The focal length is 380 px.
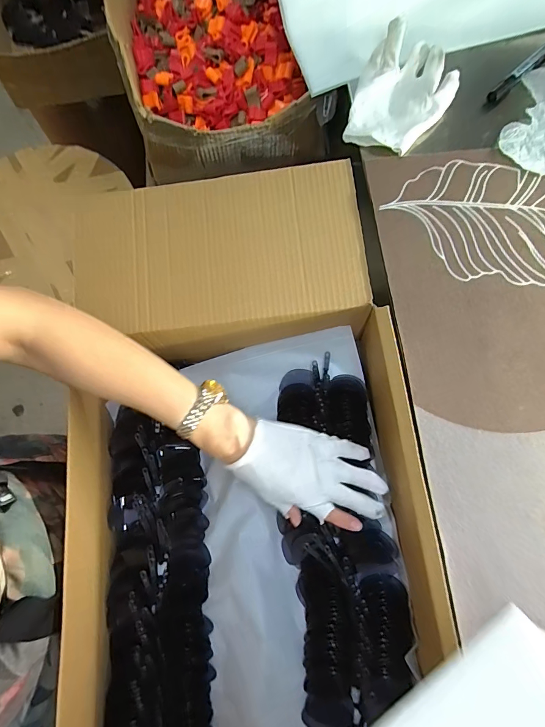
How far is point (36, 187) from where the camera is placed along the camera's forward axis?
3.001ft

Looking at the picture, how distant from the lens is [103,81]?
83.0 cm

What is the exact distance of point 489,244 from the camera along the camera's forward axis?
1.371ft

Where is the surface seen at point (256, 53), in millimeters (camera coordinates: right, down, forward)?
(-24, -468, 572)

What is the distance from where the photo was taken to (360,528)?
391mm

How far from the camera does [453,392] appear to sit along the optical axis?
0.366 m

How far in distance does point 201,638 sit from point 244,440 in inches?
8.42

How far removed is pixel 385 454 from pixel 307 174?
1.054 feet

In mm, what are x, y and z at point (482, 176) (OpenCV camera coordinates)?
(245, -218, 441)

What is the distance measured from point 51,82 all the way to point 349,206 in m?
0.817

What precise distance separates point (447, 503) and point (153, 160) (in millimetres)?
589

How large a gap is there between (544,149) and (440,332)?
0.916ft

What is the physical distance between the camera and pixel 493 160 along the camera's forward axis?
447 millimetres

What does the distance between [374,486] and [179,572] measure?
23.4 cm

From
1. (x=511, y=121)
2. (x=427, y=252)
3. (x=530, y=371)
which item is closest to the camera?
(x=530, y=371)

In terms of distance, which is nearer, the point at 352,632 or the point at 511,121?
the point at 352,632

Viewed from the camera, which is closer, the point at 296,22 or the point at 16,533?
the point at 16,533

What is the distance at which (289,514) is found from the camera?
40.8 cm

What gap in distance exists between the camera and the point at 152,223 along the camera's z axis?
17.79 inches

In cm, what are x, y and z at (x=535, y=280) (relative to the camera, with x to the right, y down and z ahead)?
(27.9, -8.8, 40.1)

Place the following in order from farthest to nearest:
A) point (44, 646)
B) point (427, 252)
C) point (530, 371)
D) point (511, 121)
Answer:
point (511, 121), point (427, 252), point (530, 371), point (44, 646)

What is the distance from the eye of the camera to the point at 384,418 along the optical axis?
421 mm

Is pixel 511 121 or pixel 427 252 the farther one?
pixel 511 121
